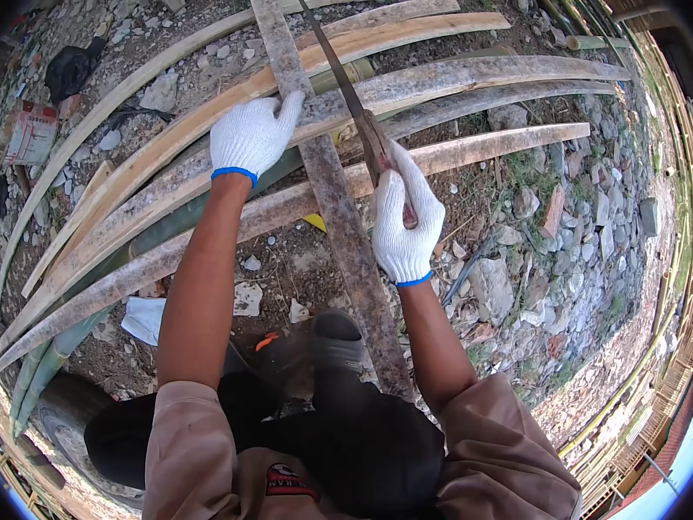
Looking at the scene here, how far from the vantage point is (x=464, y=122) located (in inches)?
19.55

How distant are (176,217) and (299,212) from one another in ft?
0.652

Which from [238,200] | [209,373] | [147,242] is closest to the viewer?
[209,373]

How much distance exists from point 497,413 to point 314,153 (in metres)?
0.411

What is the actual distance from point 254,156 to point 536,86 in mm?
707

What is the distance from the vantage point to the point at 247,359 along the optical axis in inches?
20.89

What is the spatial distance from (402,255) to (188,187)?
28.6 centimetres

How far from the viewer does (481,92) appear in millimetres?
446

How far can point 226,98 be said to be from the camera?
1.122 ft

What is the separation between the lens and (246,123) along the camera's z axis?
263 millimetres

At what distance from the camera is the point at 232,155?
26.1cm

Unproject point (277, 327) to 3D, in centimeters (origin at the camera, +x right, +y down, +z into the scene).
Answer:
(-14.3, 14.0, 52.9)

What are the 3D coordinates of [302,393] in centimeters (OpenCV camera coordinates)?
(-10.0, 31.0, 55.9)

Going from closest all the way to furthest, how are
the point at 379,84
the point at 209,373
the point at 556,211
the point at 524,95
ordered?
1. the point at 209,373
2. the point at 379,84
3. the point at 524,95
4. the point at 556,211

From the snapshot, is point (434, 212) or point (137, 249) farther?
point (137, 249)

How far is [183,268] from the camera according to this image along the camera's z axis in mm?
229

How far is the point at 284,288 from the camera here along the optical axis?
1.691 feet

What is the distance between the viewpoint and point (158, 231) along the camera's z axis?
0.346 meters

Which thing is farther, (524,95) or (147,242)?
(524,95)

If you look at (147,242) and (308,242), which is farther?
(308,242)

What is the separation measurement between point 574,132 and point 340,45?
27.37 inches

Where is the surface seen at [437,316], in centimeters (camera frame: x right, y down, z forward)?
(11.4, 7.0, 31.4)

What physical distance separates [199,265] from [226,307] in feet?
0.180
